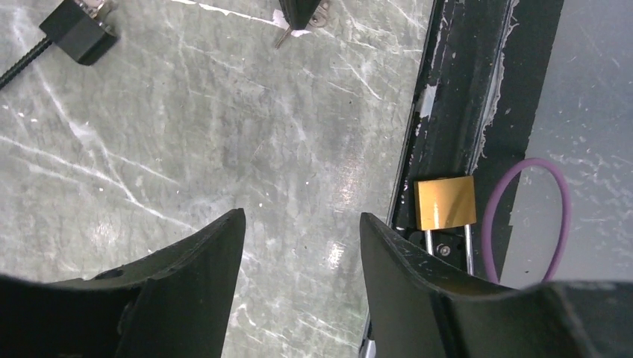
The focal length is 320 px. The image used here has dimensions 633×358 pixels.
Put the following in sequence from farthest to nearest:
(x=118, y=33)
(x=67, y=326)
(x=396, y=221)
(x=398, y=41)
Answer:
(x=396, y=221) > (x=398, y=41) > (x=118, y=33) > (x=67, y=326)

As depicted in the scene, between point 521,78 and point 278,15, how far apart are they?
0.232 m

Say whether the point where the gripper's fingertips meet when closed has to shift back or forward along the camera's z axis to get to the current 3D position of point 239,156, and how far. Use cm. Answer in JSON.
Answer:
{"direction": "forward", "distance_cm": 12.1}

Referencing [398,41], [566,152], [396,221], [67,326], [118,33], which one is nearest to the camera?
[67,326]

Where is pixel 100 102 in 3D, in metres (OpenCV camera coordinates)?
(-0.165, -0.060, 0.245)

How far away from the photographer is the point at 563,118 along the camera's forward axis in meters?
0.318

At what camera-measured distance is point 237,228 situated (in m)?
0.134

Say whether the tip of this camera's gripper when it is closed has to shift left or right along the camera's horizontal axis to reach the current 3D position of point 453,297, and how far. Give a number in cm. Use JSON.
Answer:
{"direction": "right", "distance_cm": 2.7}

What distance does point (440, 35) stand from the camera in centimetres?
28.6

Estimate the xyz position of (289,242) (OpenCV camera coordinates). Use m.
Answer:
(-0.024, 0.055, 0.288)

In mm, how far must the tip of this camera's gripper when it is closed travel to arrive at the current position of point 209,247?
58

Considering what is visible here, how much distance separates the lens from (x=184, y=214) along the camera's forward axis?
10.56 inches

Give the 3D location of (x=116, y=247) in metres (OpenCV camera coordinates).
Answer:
(-0.164, 0.054, 0.262)

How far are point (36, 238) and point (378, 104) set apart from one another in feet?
0.983

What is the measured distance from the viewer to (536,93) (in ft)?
1.010

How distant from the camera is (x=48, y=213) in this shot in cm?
24.9

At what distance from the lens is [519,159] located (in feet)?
1.031

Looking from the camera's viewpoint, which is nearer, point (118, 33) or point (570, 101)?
point (118, 33)

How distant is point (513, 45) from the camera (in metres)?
0.296

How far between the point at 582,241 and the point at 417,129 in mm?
231

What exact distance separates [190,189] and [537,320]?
264 millimetres

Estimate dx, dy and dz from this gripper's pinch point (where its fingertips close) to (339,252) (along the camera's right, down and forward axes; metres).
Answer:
(0.028, 0.049, 0.149)

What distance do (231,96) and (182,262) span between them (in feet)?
0.660

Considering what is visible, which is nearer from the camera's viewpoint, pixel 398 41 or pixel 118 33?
pixel 118 33

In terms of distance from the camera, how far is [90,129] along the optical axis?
246 mm

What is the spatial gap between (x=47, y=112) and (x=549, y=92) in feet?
1.434
